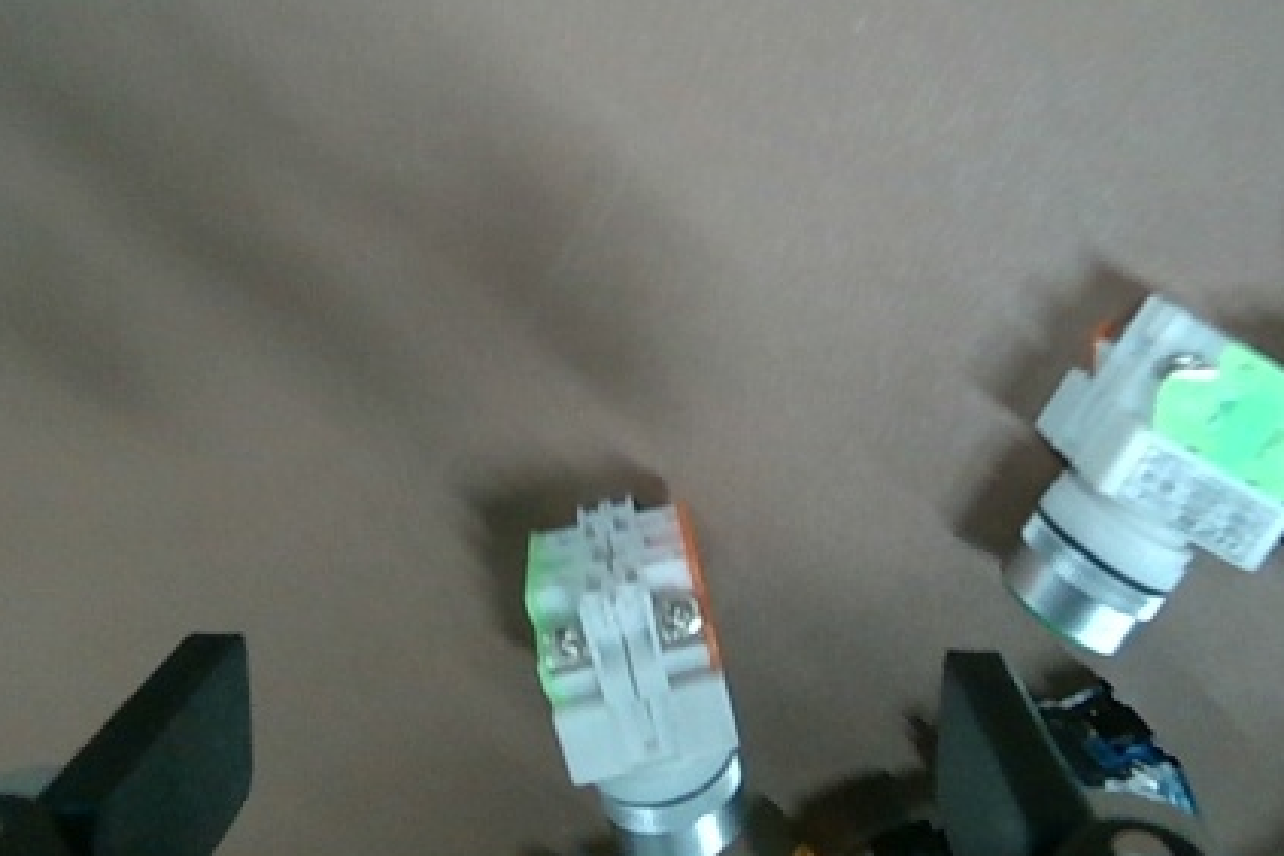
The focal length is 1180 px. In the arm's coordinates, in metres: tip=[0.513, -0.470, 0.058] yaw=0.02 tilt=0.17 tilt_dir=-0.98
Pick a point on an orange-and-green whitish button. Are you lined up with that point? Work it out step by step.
Orange-and-green whitish button: at (629, 669)
Going straight down, the gripper lands at: (591, 601)
Gap right in the picture ≈ 0.006 m
Gap up in the picture ≈ -0.011 m
Picture right, in the arm's axes = (cos(yaw), sin(yaw)) = (cos(0.02), sin(0.02)) = (1.000, 0.020)
Picture up, in the arm's axes = (-sin(yaw), cos(yaw)) = (-0.020, 1.000)
Move = gap right · picture right + gap up · picture up = 0.006 · (1.000, 0.020) + (-0.011) · (-0.020, 1.000) = (0.006, -0.011) m
Goal = tip + move = (0.513, -0.470) + (0.006, -0.011) = (0.519, -0.481) m
Distance to move = √(0.006² + (-0.011)²) = 0.013 m
Lined up (within 0.02 m)? 0.013 < 0.02, so yes
